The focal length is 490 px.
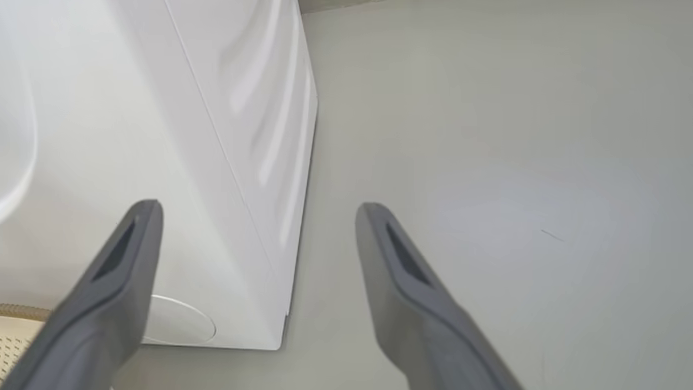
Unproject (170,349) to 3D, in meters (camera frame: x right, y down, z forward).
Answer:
(-0.193, 0.172, 0.537)

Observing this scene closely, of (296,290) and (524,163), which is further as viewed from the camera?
(524,163)

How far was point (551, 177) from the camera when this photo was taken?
626 mm

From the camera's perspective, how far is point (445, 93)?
754mm

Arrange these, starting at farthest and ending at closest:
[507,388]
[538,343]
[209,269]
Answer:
1. [538,343]
2. [209,269]
3. [507,388]

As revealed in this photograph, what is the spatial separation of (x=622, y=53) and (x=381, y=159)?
1.233ft

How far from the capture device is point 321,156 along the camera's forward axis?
70.5cm

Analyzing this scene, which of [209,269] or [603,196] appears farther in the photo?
[603,196]

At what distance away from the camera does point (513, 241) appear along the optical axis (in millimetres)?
576

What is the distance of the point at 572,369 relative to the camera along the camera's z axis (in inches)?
18.99

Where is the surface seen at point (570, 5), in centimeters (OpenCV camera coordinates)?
(36.2, -31.1, 84.9)

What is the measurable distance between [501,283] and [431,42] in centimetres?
45.9

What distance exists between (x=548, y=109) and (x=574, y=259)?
23.4 centimetres

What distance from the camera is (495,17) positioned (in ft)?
2.830

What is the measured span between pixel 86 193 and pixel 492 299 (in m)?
0.397

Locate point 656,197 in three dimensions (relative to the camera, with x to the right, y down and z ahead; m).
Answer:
(0.322, -0.001, 0.589)

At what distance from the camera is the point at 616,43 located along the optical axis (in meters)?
0.768

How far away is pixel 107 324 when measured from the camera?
70 mm

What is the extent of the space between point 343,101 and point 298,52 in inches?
6.06

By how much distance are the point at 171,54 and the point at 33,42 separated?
8.0 centimetres

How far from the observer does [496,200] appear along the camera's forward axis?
2.018ft

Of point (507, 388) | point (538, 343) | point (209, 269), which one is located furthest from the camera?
point (538, 343)

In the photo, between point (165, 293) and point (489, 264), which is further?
point (489, 264)
